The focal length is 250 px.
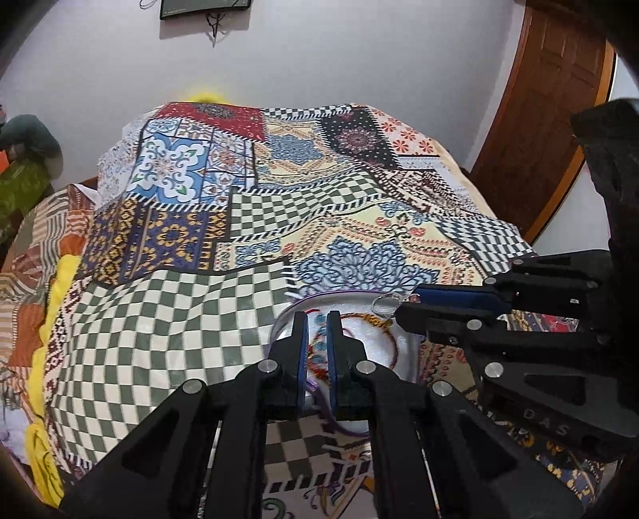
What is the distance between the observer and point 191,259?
8.95 inches

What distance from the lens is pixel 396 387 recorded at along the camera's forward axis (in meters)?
0.07

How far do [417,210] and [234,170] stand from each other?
0.27 metres

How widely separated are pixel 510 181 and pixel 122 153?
214.1cm

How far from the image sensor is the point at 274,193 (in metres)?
0.36

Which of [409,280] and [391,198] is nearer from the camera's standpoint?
[409,280]

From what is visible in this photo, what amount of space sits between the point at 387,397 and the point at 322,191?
0.30 metres

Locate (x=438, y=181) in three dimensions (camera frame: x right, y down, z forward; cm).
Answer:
(25.6, -16.5, 47.0)

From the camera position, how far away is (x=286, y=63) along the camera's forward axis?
0.90m

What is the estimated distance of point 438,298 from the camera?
0.12 meters

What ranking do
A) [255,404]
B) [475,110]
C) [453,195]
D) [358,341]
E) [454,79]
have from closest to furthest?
[255,404], [358,341], [453,195], [454,79], [475,110]

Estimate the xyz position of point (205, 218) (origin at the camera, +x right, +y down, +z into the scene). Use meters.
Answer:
(-0.148, -0.049, 0.290)

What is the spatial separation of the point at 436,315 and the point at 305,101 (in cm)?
130.4

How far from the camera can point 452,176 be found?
0.48 meters

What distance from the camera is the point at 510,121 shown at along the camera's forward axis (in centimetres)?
123.9

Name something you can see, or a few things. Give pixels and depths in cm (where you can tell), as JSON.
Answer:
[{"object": "dark screen", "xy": [203, 8]}, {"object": "shallow round tray", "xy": [359, 331], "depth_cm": 15.8}, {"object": "red thread bracelet", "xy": [319, 374]}, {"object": "wooden door", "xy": [547, 119]}]

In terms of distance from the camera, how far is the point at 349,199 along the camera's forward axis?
0.973 feet

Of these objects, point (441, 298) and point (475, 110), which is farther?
point (475, 110)
